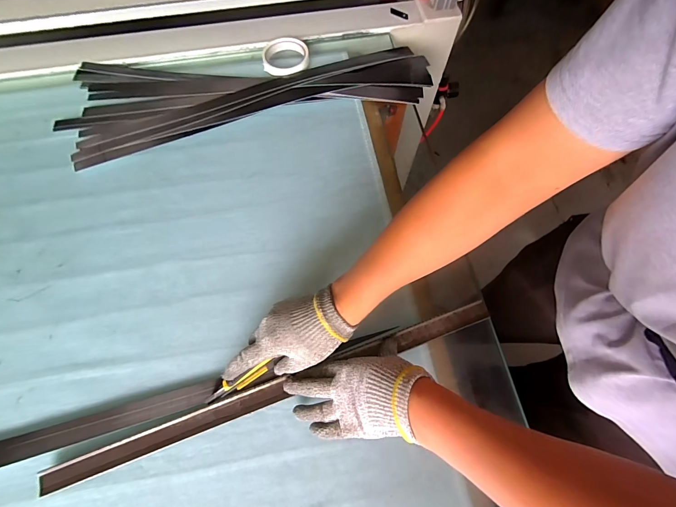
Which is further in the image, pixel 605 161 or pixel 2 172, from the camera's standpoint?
pixel 2 172

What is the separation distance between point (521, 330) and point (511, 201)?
0.51 metres

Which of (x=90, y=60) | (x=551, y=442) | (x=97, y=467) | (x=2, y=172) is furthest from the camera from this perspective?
(x=90, y=60)

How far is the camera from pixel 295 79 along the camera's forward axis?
1.946 feet

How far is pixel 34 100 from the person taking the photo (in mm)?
622

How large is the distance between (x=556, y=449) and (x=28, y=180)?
814 mm

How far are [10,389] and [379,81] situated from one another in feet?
2.43

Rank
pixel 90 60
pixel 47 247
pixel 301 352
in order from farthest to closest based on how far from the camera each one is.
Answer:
pixel 90 60
pixel 47 247
pixel 301 352

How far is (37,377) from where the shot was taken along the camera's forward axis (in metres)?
0.43

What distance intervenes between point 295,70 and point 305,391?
1.889ft

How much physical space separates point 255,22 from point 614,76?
70.6 centimetres

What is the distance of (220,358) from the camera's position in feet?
1.42

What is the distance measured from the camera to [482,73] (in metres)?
1.83

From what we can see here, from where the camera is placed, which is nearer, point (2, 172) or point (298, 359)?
point (298, 359)

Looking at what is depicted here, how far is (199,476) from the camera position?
385 millimetres

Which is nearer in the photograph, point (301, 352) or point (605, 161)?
point (605, 161)

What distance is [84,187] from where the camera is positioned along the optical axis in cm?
54.1

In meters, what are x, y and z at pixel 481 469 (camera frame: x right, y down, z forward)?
(0.108, 0.162, 0.235)

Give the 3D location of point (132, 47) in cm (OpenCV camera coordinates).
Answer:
(-42.3, -42.6, 64.9)

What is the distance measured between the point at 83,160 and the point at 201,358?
0.41m

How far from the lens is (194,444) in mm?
400

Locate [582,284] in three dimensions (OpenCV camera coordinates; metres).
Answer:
(0.292, 0.037, 0.370)

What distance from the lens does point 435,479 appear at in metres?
0.38
